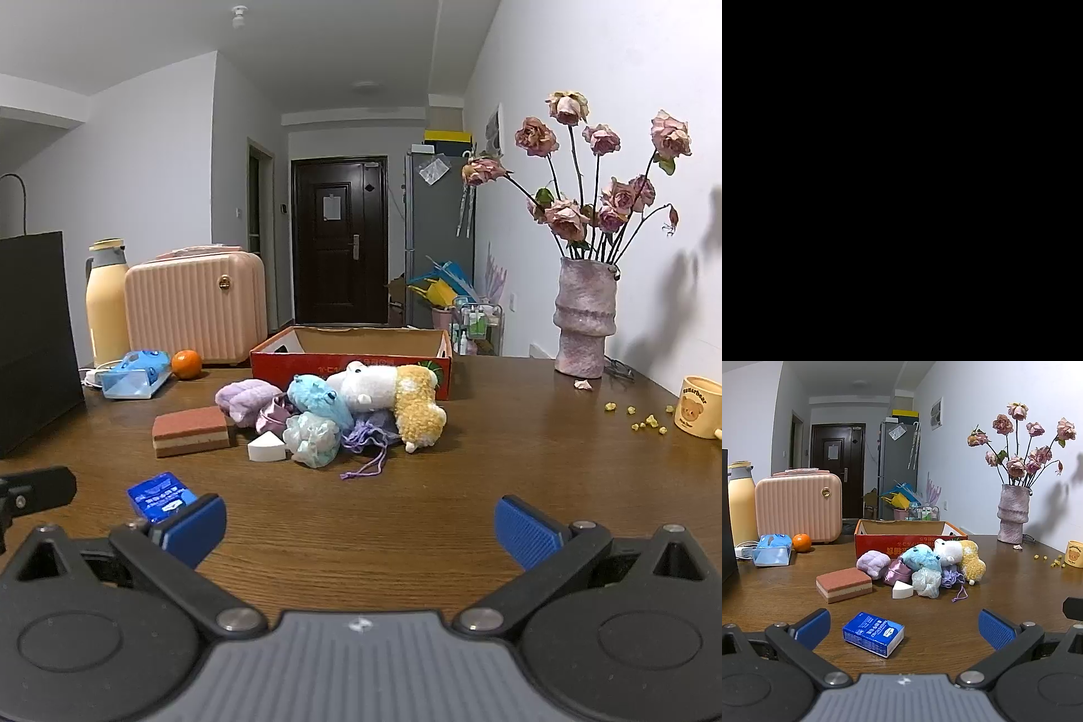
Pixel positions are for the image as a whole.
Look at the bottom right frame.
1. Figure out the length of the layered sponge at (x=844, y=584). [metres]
It's about 0.11 m long.
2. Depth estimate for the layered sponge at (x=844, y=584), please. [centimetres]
43 cm, roughly.
